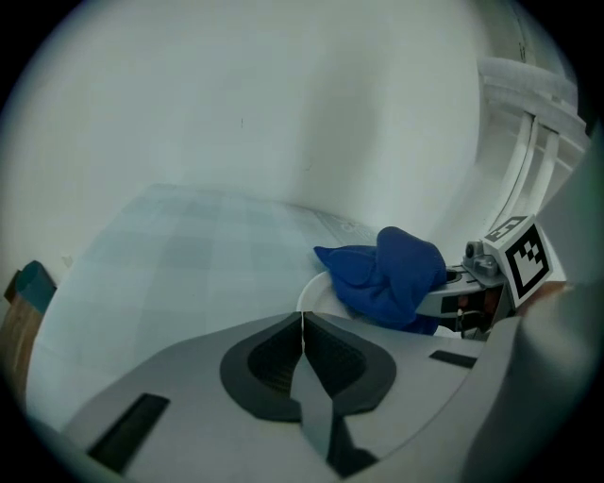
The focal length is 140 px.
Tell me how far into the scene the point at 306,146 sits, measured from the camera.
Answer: Approx. 306 millimetres
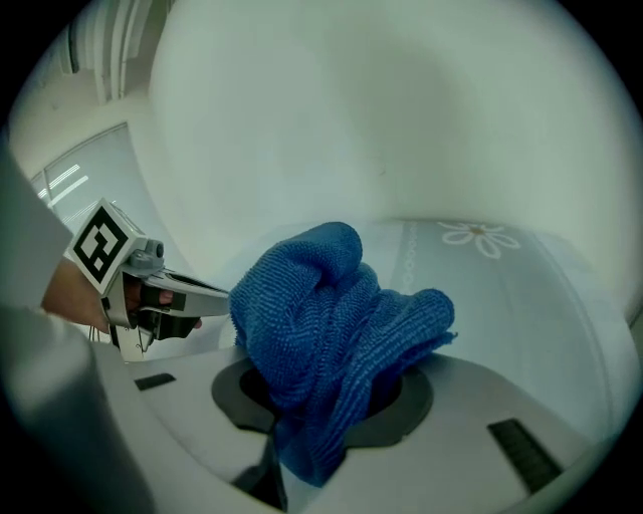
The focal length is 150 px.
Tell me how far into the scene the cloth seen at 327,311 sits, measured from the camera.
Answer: Approx. 69 millimetres
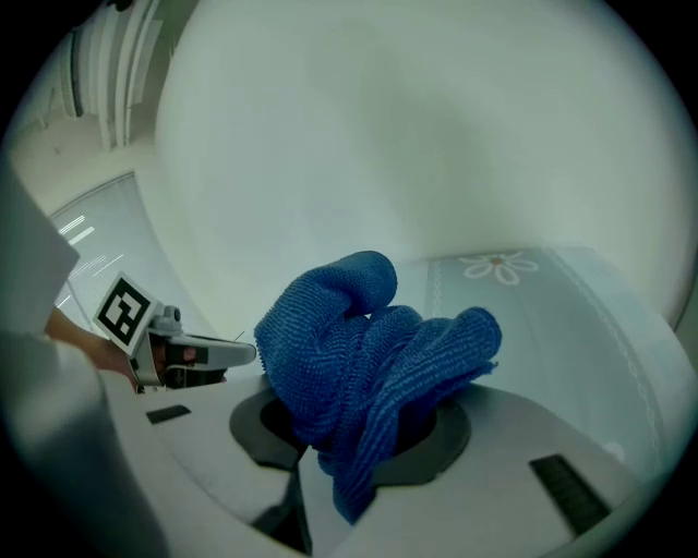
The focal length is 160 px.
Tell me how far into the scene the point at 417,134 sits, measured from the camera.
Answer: Approx. 244 millimetres
